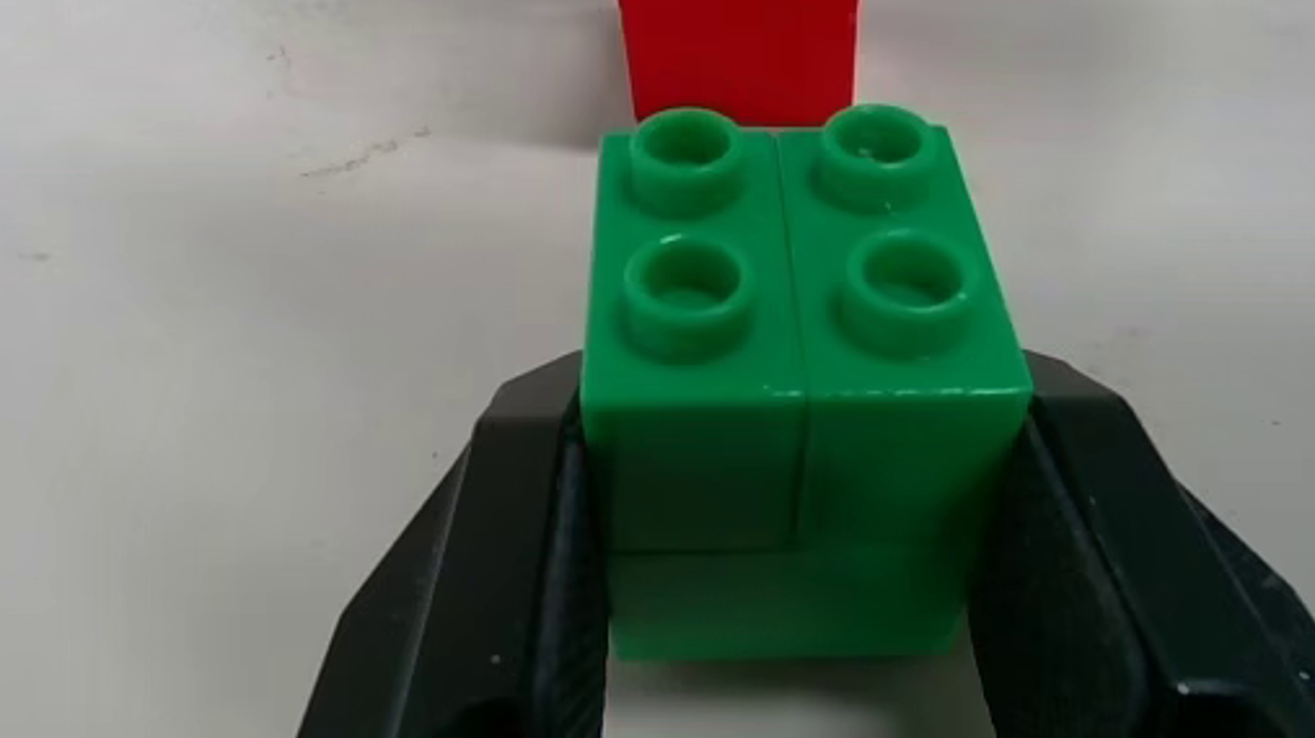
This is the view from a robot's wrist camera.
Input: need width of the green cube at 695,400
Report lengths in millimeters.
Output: I'd estimate 16mm.
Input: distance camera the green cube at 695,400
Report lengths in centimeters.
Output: Depth: 7.3cm.
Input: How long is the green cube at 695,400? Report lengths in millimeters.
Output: Around 39mm long.
